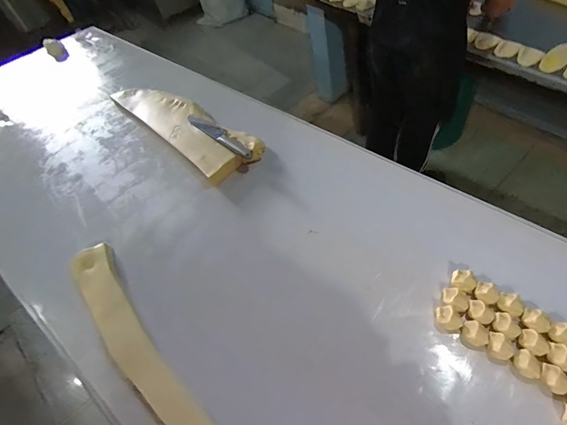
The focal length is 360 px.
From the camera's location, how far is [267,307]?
2.811 feet

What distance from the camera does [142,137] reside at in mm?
1148

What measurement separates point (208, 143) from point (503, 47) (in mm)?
1050

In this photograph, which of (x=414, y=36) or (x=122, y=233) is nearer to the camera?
(x=122, y=233)

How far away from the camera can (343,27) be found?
2041 millimetres

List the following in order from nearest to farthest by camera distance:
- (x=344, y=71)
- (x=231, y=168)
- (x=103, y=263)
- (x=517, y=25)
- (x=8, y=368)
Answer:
(x=103, y=263) < (x=231, y=168) < (x=517, y=25) < (x=8, y=368) < (x=344, y=71)

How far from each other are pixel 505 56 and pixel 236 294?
1185 millimetres

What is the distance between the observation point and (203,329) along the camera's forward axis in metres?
0.81

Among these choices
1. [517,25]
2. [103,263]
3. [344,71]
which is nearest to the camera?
[103,263]

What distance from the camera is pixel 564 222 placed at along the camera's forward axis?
155.8cm

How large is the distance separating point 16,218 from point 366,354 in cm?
101.7

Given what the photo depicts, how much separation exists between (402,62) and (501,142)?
961mm

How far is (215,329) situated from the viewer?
0.82m

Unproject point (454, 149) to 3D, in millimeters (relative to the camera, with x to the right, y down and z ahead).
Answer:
(1018, -372, 1986)

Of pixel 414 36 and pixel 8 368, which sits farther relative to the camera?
pixel 8 368

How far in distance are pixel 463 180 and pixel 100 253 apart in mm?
1895

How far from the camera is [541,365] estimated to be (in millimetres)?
548

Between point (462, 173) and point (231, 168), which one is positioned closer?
point (231, 168)

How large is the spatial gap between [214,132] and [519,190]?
1.68 m

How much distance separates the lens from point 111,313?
31.05 inches

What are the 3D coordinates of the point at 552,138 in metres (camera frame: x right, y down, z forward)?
(1.463, -0.402, 1.751)

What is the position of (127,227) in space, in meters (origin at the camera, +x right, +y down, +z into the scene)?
(-0.371, 0.035, 0.924)

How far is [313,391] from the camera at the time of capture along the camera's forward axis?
0.85 meters
